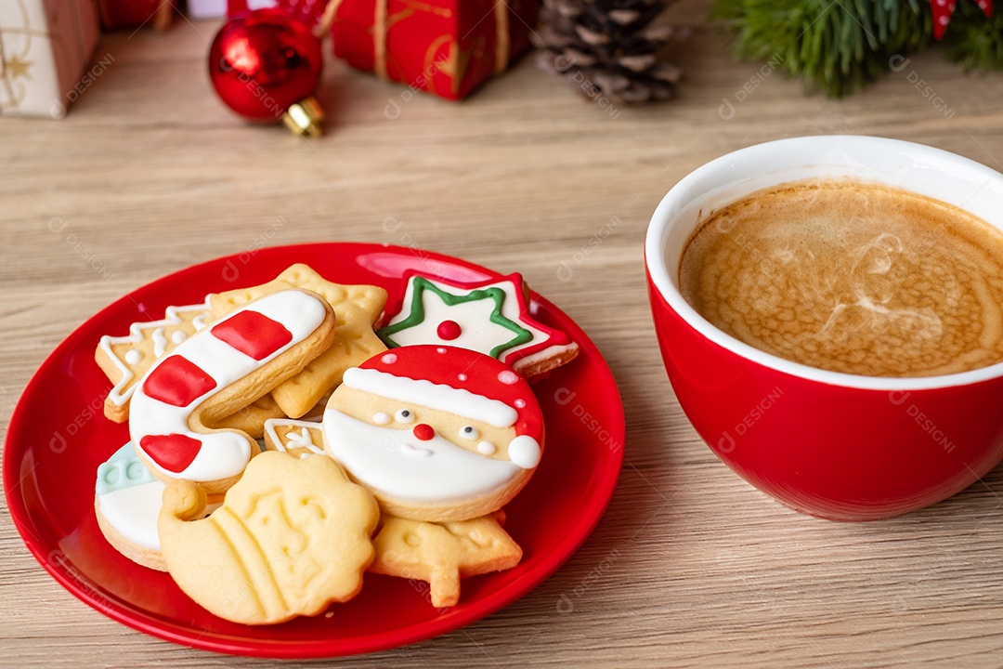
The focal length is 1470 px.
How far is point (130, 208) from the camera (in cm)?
50.4
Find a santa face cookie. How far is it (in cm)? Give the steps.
Position in the image: (436, 432)
Endpoints: (325, 414), (540, 446)
Apparent span = sqrt((540 - 325)^2 + (446 - 414)^2) = 217 px
Physical span ≈ 5.4 cm
Distance from the camera = focal length * physical span / apparent span = 1470 * 5.4 / 217 = 36.6 cm
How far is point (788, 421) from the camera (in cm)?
34.4
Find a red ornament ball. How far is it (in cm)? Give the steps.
Position in the image: (265, 63)
Endpoints: (214, 86), (319, 39)
Apparent span = sqrt((319 - 214)^2 + (86 - 39)^2) = 115 px
Physical span ≈ 4.1 cm
Distance from the camera = focal length * physical span / apparent span = 1470 * 4.1 / 115 = 52.4 cm
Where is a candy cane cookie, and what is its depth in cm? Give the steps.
Position in the image: (224, 386)
Endpoints: (148, 465), (314, 293)
Apparent span = sqrt((314 - 148)^2 + (465 - 293)^2) = 239 px
Physical span ≈ 6.3 cm
Distance from the camera = focal length * physical span / apparent span = 1470 * 6.3 / 239 = 38.7 cm
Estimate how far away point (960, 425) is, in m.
0.34
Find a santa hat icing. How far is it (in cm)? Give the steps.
Position in the image: (458, 389)
Endpoints: (369, 359), (541, 421)
Apparent span = sqrt((541 - 369)^2 + (421 - 359)^2) = 183 px
Physical span ≈ 4.7 cm
Distance from the camera = focal length * physical span / apparent span = 1470 * 4.7 / 183 = 37.8 cm
